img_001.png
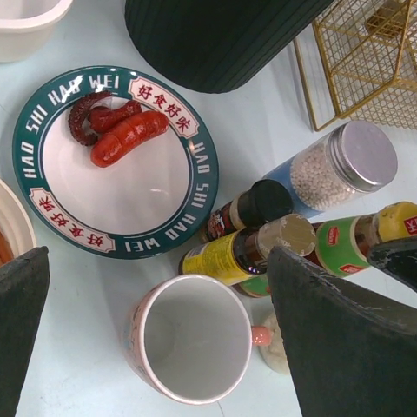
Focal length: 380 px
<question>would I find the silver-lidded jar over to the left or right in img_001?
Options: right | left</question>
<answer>right</answer>
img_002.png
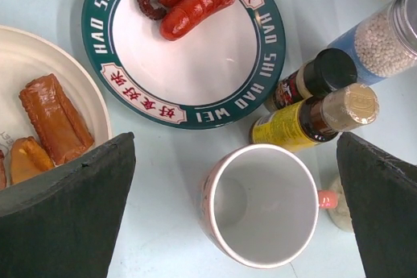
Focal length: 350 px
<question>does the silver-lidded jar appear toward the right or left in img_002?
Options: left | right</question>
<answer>right</answer>
